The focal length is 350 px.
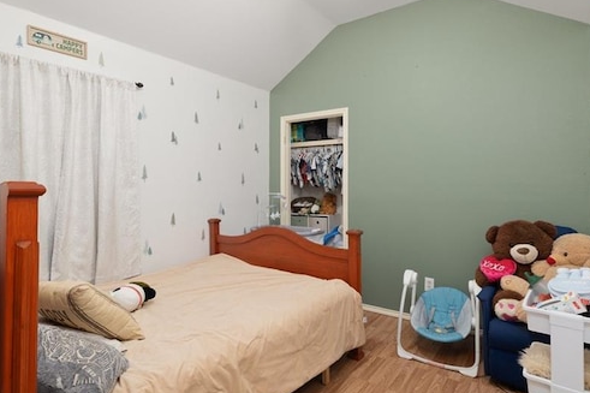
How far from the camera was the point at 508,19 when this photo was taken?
2.74m

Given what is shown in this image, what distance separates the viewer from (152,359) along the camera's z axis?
1.35 meters

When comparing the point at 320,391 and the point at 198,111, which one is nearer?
the point at 320,391

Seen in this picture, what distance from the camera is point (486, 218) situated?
114 inches

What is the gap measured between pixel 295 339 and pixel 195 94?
92.0 inches

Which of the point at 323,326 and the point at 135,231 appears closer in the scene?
the point at 323,326

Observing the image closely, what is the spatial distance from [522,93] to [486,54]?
16.6 inches

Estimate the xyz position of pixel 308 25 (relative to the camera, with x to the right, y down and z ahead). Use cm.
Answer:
(12, -167, 338)

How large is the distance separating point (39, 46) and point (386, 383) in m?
3.03

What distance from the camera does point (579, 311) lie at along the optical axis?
4.41 feet

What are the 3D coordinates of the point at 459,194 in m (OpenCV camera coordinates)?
(1.36, -0.03, 2.99)

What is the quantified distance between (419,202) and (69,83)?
2.88 metres

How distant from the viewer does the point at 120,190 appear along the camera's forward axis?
255cm

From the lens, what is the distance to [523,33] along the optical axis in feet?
8.83

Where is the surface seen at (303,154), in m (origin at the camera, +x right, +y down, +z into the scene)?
(0.09, -0.49, 4.02)

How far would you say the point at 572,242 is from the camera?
228 cm

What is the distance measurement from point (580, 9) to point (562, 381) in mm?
2308

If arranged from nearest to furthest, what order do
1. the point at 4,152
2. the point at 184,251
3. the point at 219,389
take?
the point at 219,389 < the point at 4,152 < the point at 184,251

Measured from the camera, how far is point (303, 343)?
6.24 ft

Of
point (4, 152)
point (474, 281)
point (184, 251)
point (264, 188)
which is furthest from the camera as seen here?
point (264, 188)

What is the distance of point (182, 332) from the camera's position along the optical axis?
5.32ft

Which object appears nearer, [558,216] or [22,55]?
[22,55]

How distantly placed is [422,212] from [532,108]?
3.71 feet
